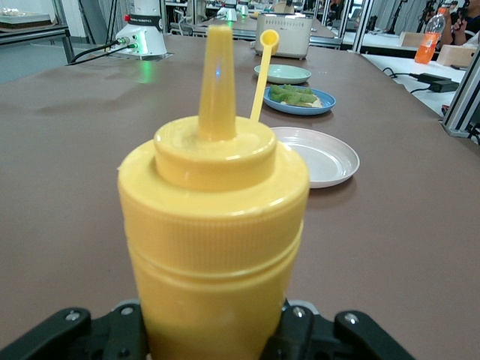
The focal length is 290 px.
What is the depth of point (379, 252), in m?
0.336
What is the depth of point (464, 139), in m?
0.662
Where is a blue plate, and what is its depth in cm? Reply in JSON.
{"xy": [328, 101], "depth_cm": 77.7}
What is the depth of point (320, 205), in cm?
40.8
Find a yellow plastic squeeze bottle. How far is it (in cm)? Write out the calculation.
Pixel: (214, 191)
Edges: (120, 193), (307, 193)
Apparent size = 307 - 120 = 187 px
Physical size ≈ 4.7 cm
Distance = focal length × physical size / apparent size = 290 × 4.7 / 187 = 7.3 cm
